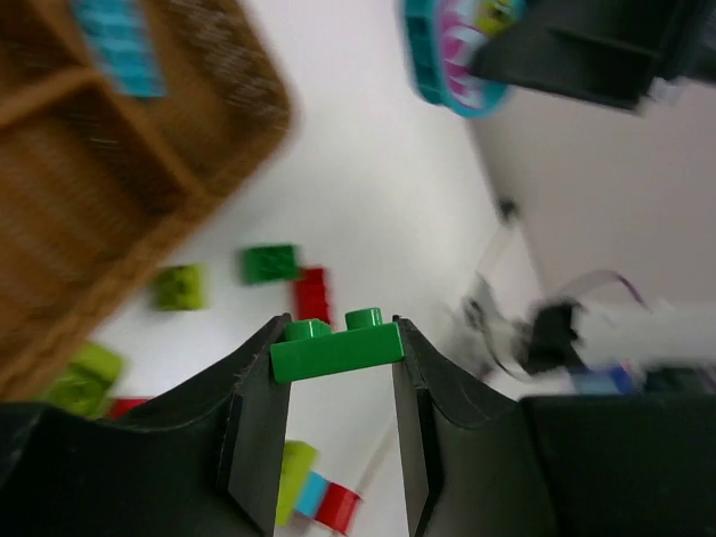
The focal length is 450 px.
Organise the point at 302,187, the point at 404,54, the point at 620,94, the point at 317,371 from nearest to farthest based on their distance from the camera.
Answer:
the point at 317,371 → the point at 620,94 → the point at 302,187 → the point at 404,54

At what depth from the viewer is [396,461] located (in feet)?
1.653

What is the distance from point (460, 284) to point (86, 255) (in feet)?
1.614

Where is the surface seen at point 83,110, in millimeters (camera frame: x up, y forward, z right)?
(99, 278, -171)

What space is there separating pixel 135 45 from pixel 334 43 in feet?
0.817

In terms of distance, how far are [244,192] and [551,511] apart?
1.230ft

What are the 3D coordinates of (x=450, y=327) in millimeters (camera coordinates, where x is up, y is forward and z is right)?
(-83, 624, 130)

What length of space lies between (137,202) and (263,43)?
0.149 metres

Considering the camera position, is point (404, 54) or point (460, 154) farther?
point (460, 154)

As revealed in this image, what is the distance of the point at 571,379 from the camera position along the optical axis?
102.1cm

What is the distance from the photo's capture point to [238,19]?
0.321m

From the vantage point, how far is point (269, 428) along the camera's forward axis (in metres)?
0.106

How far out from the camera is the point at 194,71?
0.346 metres

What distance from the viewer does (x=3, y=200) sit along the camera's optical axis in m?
0.252

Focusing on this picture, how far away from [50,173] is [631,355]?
1.822 ft

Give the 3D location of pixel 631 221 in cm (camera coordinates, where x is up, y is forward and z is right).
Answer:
(7.9, 74.1, 45.9)

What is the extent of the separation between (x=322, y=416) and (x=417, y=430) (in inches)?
14.38

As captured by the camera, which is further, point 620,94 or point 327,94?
point 327,94

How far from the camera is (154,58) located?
32.3 cm

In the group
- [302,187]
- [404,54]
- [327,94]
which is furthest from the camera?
[404,54]

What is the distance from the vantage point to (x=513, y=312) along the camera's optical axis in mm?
786

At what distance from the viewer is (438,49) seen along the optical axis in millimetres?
179
